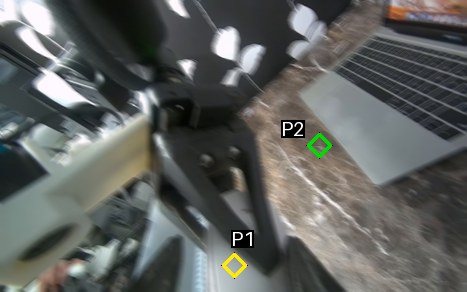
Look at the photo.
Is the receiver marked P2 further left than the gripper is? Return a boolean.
False
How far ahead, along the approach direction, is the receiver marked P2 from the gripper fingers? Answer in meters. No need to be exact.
0.25
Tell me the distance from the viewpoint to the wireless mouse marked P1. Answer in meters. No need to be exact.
0.08
